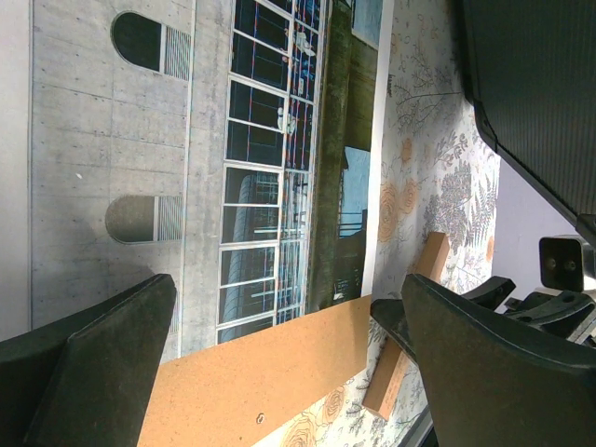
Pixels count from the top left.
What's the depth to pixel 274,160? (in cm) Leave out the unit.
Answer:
19.2
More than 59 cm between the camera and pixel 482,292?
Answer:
nope
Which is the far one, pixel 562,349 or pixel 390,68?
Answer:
pixel 390,68
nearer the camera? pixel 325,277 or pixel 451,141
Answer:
pixel 325,277
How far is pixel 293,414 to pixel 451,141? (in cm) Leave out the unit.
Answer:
30.5
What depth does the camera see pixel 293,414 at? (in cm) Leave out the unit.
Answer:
23.0
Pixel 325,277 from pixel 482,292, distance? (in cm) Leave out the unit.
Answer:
15.2
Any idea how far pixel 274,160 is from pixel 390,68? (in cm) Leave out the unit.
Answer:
14.4
